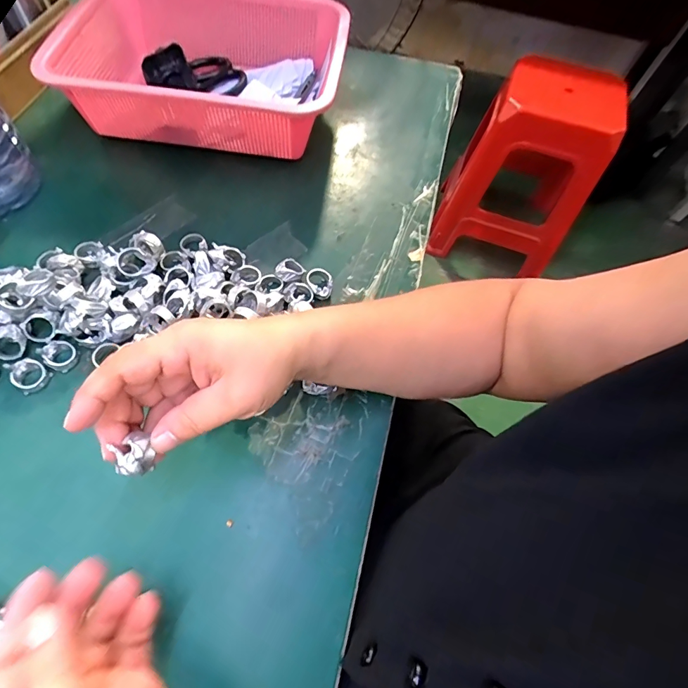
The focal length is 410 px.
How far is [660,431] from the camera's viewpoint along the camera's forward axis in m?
0.18

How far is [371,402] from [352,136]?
32.7 cm

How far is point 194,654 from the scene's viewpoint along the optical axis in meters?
0.25

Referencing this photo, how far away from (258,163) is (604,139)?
3.011 ft

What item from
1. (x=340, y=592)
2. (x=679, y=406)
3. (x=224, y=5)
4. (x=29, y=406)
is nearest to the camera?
(x=679, y=406)

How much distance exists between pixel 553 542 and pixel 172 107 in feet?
1.51

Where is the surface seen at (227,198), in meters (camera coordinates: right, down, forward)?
(-0.128, -0.158, 0.438)

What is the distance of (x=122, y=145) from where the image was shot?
0.45 m

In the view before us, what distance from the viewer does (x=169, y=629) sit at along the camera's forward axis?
25.4 cm

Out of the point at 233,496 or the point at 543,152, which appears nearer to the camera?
the point at 233,496

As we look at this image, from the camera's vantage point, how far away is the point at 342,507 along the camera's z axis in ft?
0.97

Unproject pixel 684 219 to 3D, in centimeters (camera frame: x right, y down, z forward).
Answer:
(135.0, -49.4, 178.4)

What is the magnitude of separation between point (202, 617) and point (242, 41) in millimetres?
622

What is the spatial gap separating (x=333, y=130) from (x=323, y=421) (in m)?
0.38

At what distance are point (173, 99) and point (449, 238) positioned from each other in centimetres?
111.4

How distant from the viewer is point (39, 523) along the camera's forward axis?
26.1 cm

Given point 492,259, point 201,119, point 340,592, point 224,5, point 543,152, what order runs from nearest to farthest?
point 340,592 → point 201,119 → point 224,5 → point 543,152 → point 492,259

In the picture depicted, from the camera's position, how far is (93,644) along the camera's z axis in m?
0.20

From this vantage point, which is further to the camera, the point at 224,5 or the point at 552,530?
the point at 224,5

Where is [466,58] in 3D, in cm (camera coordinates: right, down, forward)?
(52.2, -124.8, 186.7)

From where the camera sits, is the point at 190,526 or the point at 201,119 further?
the point at 201,119

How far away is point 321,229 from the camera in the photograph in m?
0.43

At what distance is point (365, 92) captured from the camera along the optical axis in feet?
1.80
